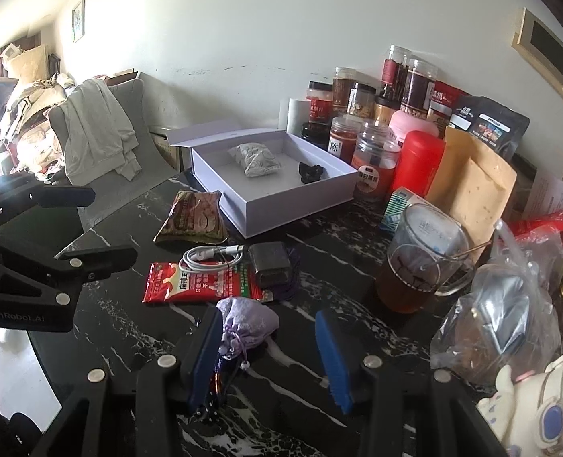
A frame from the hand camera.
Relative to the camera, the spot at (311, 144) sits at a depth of 0.497 m.
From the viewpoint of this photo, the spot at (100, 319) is 0.219 m away.
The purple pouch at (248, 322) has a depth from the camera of 0.204 m.
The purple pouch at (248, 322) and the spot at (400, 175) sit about 0.360 m from each other.
